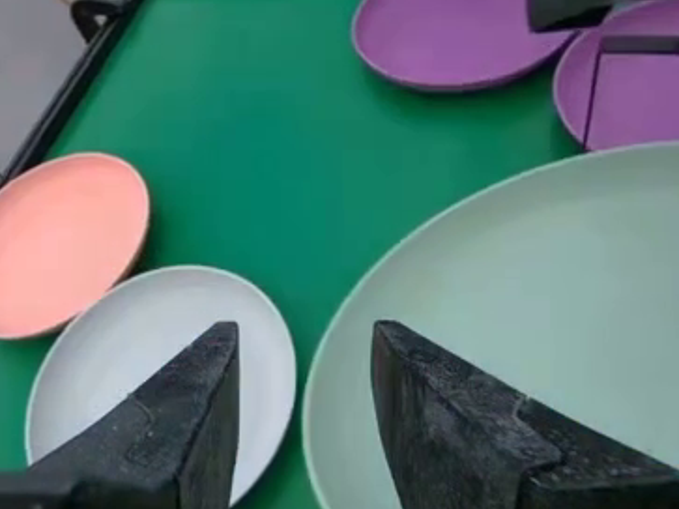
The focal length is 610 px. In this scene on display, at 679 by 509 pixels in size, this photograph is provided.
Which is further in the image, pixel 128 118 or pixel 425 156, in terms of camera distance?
pixel 128 118

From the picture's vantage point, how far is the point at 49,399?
0.408m

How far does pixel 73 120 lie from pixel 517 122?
1.489 ft

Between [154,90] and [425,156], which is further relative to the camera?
[154,90]

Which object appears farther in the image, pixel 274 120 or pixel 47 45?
pixel 47 45

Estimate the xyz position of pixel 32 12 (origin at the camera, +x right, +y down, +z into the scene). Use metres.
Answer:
(-1.391, -1.104, 2.573)

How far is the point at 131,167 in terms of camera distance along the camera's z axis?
531mm

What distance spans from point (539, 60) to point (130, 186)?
0.363m

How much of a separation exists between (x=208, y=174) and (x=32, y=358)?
218 mm

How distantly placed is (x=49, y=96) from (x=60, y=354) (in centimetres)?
207.0

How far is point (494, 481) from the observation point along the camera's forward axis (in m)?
0.067

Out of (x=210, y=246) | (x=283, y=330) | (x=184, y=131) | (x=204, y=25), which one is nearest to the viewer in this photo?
(x=283, y=330)

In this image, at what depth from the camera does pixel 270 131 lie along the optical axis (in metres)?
0.561

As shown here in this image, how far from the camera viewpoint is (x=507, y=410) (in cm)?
7.5

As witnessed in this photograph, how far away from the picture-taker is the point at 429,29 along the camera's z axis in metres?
0.591

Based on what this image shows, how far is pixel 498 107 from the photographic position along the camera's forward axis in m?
0.523

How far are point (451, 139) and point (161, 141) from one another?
0.909 ft

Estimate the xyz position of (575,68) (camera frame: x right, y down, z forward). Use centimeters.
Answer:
(18.2, -14.6, 50.2)

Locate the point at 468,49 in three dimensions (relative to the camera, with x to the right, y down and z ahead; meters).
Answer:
(0.113, -0.184, 0.564)

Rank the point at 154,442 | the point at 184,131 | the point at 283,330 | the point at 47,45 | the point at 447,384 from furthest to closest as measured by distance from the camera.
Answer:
the point at 47,45, the point at 184,131, the point at 283,330, the point at 447,384, the point at 154,442

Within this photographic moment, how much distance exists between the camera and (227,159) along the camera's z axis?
1.806 feet

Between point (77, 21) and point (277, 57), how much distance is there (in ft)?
1.007

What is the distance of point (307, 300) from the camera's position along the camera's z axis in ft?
1.466
